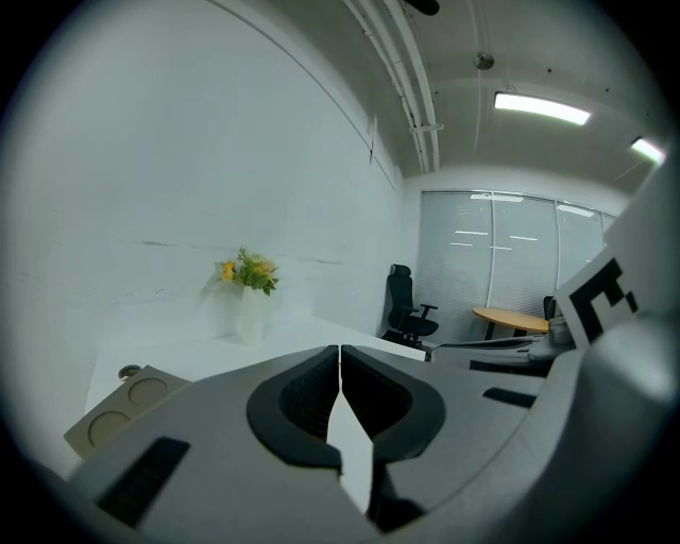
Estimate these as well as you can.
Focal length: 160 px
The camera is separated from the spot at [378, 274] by 1.81 m.
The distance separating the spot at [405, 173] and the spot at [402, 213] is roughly 0.77 m.
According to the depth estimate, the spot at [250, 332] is 0.46 m from the camera.
